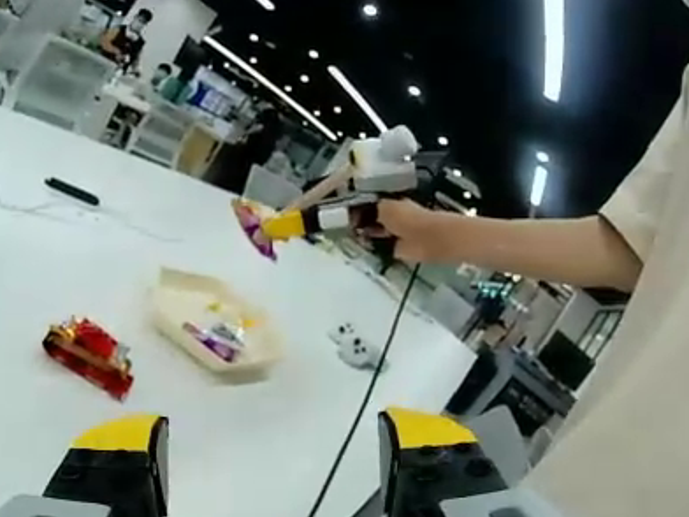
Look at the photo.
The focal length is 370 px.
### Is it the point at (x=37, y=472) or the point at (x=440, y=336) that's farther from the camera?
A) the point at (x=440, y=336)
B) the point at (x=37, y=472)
A

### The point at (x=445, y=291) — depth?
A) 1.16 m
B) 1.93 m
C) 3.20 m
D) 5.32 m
D

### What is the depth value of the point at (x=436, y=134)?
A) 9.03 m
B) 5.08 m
B

